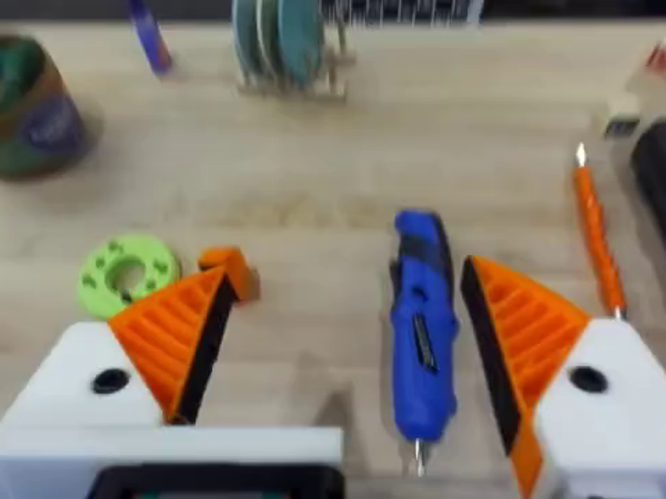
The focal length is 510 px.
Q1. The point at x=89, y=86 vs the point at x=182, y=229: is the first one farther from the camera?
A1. yep

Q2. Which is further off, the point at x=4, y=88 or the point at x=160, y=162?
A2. the point at x=160, y=162

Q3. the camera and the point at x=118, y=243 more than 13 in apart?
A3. yep

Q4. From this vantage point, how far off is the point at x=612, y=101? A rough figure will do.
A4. 21 in

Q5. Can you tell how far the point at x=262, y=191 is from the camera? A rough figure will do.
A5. 21 in

